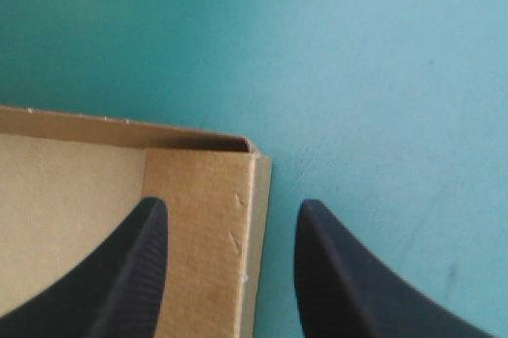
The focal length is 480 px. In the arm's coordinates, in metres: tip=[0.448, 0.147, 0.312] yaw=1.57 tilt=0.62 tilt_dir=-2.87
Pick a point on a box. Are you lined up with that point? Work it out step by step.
Box: at (24, 187)
Going straight down, the gripper lands at: (283, 226)
Error right in the picture ≈ -0.196 m
Error up in the picture ≈ 0.025 m
Picture right, in the arm's axes = (cos(yaw), sin(yaw)) = (cos(1.57), sin(1.57)) = (0.001, 1.000)
Picture up, in the arm's axes = (-sin(yaw), cos(yaw)) = (-1.000, 0.001)
Move = error right × picture right + error up × picture up = -0.196 × (0.001, 1.000) + 0.025 × (-1.000, 0.001) = (-0.025, -0.196) m
New position = tip + move = (0.448, 0.147) + (-0.025, -0.196) = (0.423, -0.049) m
Length of the move = √((-0.025)² + (-0.196)²) = 0.198 m
Lined up (within 0.02 m)? 0.198 ≥ 0.02, so no
